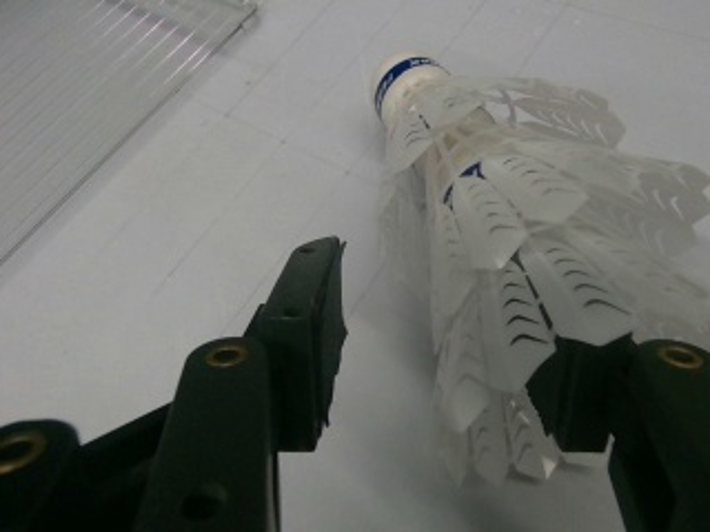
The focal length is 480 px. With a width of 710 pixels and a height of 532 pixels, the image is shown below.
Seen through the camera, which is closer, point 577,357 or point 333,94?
point 577,357

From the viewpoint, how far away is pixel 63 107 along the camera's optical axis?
0.213m

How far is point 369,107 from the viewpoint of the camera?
0.580 feet

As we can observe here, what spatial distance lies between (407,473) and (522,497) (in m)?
0.028

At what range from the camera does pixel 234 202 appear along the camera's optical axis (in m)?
0.171

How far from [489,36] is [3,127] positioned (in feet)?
0.677

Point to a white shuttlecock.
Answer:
(515,222)

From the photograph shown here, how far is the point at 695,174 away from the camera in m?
0.133

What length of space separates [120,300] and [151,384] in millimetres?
33

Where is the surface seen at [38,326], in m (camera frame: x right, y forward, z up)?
(-0.105, 0.166, -0.020)

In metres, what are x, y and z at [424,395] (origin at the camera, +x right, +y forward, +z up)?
(0.019, 0.128, -0.035)

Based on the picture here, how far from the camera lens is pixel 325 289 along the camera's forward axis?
0.271 feet

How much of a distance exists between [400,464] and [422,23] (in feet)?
0.535

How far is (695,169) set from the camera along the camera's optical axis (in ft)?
0.441

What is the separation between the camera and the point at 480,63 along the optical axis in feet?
0.572

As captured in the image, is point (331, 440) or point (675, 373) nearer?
point (675, 373)

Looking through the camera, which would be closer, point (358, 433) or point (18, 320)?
point (358, 433)

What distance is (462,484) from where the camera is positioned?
116 millimetres
